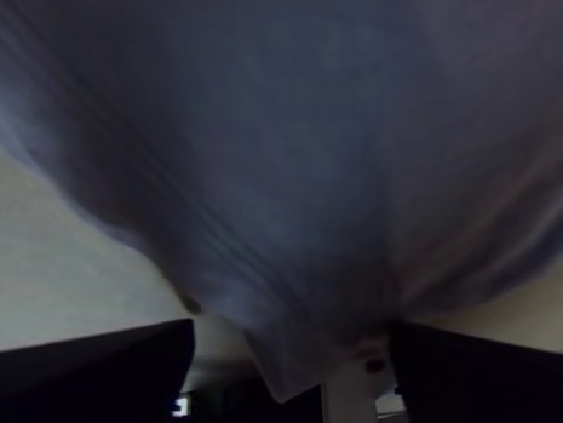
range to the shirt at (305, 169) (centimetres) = 7.6
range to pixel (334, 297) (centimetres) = 10.3
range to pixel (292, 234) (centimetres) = 8.7
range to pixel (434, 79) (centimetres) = 6.3
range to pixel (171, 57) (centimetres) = 5.9
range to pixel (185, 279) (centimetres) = 9.4
